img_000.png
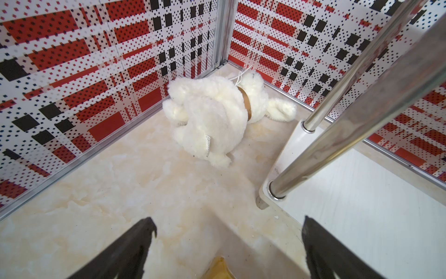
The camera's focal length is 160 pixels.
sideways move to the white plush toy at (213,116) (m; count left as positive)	+0.02
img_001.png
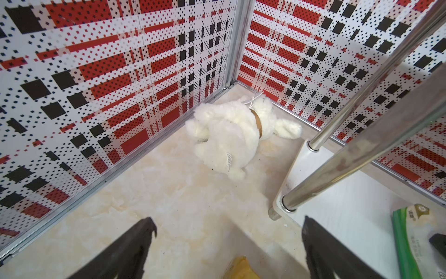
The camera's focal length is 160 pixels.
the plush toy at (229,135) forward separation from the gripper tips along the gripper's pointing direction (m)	0.19
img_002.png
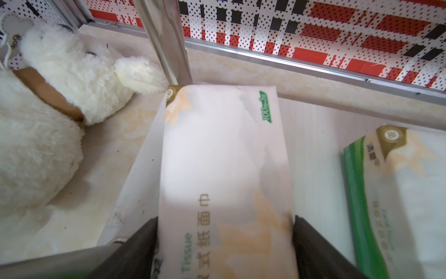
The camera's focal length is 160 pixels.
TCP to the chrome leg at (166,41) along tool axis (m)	0.08
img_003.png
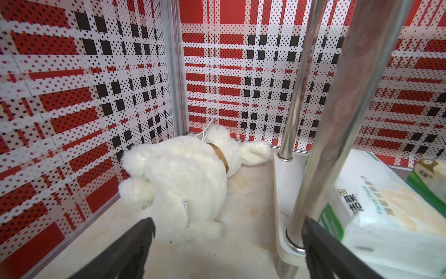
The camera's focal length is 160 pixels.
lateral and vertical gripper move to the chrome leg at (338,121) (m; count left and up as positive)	-0.08, +0.05
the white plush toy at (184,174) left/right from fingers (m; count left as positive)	+0.05
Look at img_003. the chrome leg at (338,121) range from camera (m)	0.11
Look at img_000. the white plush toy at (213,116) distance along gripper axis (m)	0.17
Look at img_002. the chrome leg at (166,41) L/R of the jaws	left
